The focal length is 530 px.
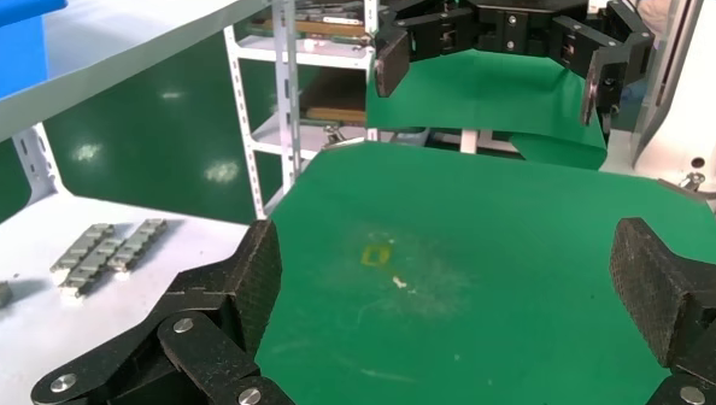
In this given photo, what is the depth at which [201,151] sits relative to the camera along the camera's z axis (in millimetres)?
2808

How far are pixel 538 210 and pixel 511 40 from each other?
45.1 centimetres

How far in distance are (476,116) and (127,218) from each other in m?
0.99

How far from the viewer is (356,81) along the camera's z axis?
2163mm

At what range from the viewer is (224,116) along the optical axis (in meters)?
3.15

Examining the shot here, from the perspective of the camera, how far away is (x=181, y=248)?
87.1 centimetres

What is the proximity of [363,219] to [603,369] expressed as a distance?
346mm

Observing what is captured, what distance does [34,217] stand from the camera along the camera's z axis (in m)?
0.95

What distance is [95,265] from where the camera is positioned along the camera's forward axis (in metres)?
0.82

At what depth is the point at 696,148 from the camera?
6.166 ft

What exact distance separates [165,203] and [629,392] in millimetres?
2254

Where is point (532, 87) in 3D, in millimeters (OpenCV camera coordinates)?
(496, -328, 1450)

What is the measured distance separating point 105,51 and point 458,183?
0.51m

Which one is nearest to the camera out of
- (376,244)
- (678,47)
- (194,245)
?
(376,244)

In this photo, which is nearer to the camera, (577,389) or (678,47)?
(577,389)

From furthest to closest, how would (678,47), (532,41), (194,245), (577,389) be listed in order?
(678,47), (194,245), (577,389), (532,41)

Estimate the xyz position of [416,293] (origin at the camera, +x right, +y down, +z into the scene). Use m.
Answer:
(0.068, 0.103, 0.593)

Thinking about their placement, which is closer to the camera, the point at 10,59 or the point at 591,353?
the point at 10,59

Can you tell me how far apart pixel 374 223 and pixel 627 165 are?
170.0 centimetres

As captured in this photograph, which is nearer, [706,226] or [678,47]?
[706,226]

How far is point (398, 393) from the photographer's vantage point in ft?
1.59

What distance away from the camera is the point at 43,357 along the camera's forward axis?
690 millimetres

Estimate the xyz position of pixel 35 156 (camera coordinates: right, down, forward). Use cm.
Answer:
(-57.2, -8.3, 98.9)
